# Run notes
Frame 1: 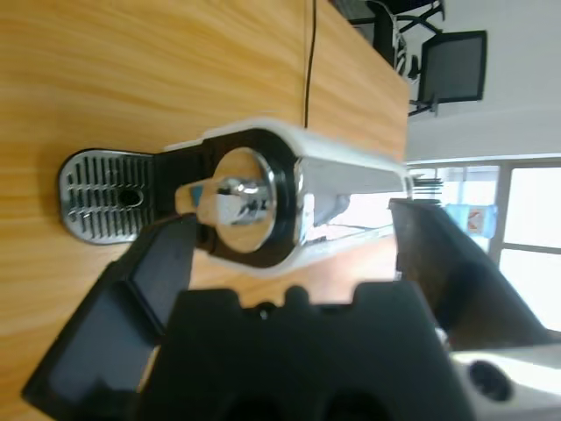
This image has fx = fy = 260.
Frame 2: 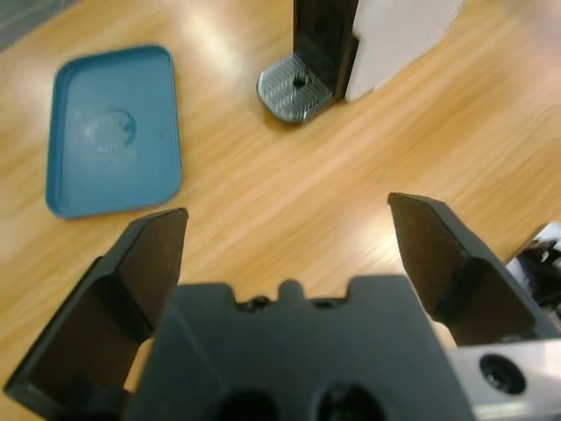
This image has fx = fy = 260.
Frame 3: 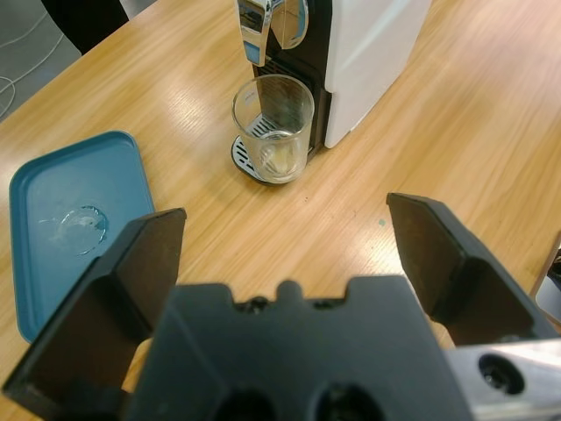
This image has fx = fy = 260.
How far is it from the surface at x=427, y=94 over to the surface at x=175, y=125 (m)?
0.350

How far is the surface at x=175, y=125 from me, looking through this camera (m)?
0.358

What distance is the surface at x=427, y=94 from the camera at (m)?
0.359

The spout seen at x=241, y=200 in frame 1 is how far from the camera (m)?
0.148

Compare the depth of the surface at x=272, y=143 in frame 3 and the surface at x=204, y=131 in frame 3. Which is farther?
surface at x=204, y=131 in frame 3

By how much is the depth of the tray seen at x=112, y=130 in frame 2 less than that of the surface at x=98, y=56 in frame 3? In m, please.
0.056

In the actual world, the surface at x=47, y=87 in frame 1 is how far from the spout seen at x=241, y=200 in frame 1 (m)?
0.208

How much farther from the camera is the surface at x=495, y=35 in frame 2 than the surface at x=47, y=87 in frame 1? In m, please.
0.166

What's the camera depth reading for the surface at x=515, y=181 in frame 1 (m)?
2.007

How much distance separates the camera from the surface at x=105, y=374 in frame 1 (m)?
0.067

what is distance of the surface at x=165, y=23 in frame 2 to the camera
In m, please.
0.386

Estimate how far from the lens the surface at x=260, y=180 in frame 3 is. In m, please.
0.308

